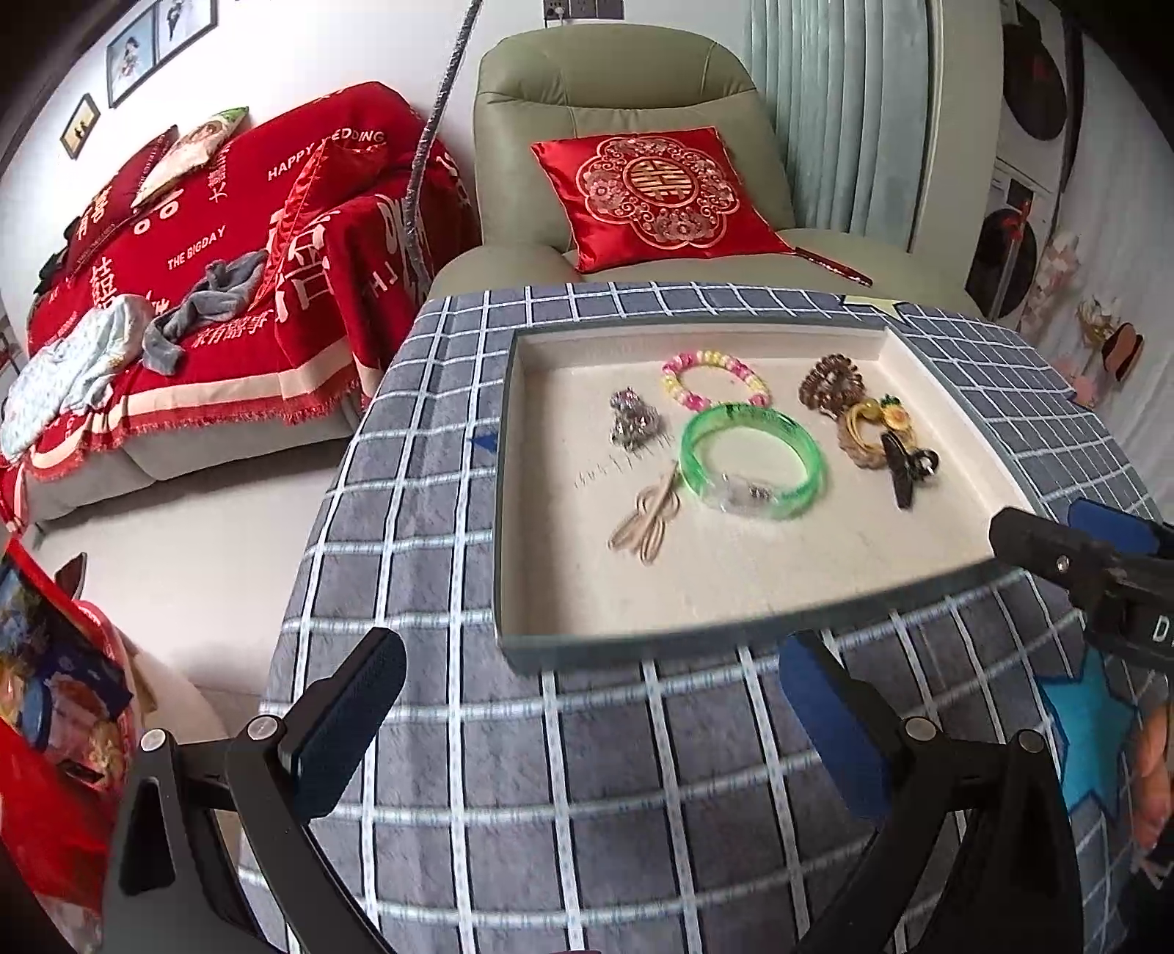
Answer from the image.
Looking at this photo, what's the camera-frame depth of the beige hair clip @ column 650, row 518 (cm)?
20.9 centimetres.
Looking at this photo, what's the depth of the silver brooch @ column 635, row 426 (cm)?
24.5 centimetres.
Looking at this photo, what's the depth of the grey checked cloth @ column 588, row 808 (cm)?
13.3 centimetres.
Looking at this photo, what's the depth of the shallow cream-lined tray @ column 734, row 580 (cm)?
18.7 centimetres.
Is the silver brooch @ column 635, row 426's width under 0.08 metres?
Yes.
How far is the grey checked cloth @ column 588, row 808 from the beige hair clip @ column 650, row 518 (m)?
0.129 metres.
